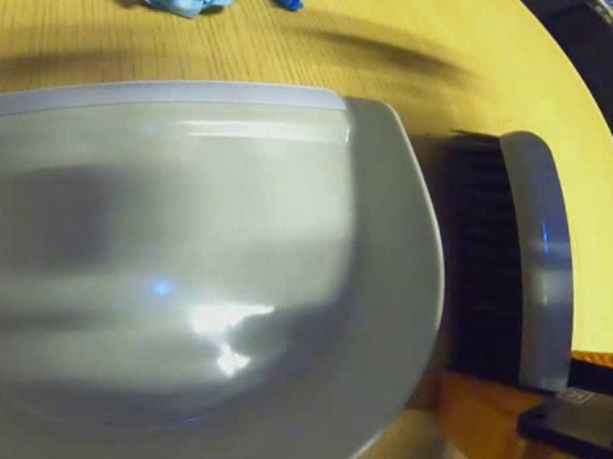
(1) How much distance lies between the grey dustpan at [131, 260] and the spot at [109, 257], point to point, in millimeters?
Solution: 8 millimetres
(2) So how far is the spot at [204, 4] from the spot at [236, 25], in millimeters?
Solution: 26 millimetres
(3) I'd like the distance from the camera to the grey dustpan at [131, 260]. [millimeters]
Solution: 141 millimetres
(4) What's the camera depth reading for the spot at [328, 255], in millimeters?
Solution: 172 millimetres
(5) Determine whether the spot at [236, 25] is located at a distance greater than 100 millimetres from the camera. (yes/no)
Solution: yes
